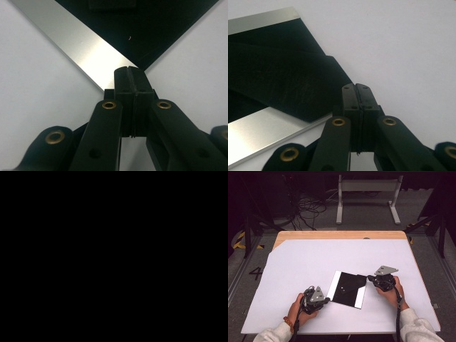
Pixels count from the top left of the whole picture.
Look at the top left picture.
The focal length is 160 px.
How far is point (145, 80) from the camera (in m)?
0.088
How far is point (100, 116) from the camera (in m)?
0.068
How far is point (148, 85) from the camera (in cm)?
8.4
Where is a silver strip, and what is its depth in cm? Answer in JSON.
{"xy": [86, 46], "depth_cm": 12.0}
